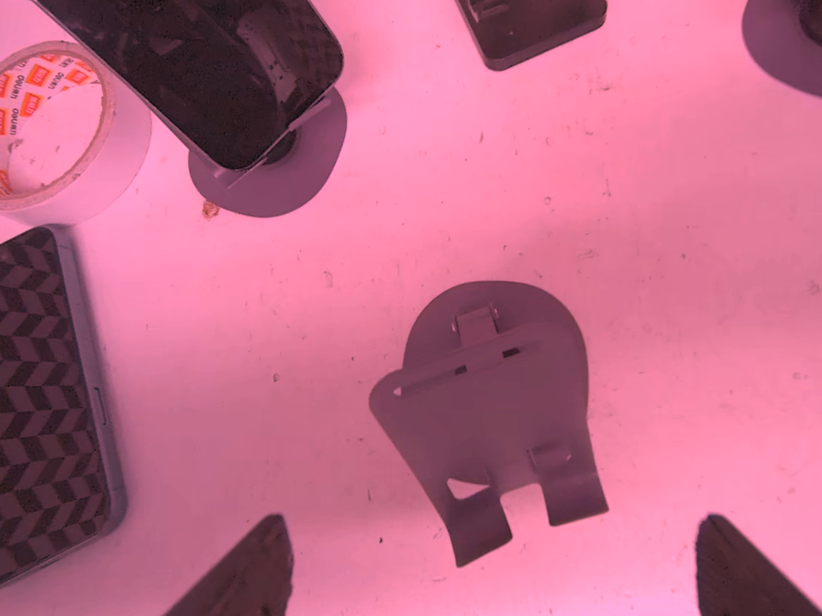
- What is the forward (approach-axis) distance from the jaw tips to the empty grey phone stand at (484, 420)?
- 5.2 cm
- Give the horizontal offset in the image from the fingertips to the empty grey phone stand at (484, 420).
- right: 0.3 cm
